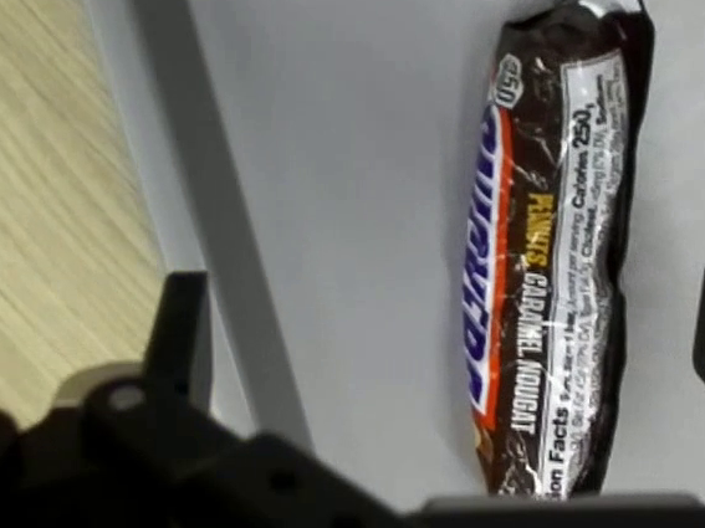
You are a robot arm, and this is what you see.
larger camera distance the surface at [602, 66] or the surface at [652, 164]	surface at [652, 164]
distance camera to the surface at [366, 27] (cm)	20.7
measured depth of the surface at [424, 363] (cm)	23.8
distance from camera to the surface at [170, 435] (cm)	10.3
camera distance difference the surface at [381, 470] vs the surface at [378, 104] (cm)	3.7
